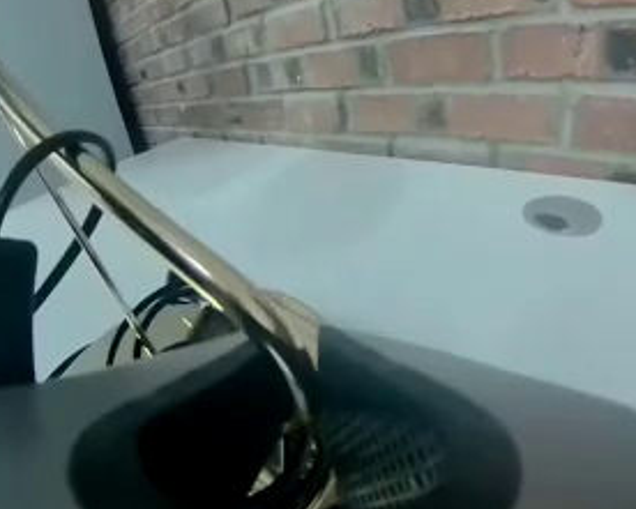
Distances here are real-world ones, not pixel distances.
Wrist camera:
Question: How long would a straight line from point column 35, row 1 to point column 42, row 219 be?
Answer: Around 544 mm

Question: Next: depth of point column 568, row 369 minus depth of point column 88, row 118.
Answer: Around -554 mm

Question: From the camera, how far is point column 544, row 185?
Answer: Around 269 mm

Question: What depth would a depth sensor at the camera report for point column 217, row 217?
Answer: Around 352 mm

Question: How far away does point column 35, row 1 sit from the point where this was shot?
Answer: Around 499 mm

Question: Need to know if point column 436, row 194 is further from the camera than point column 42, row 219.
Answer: No

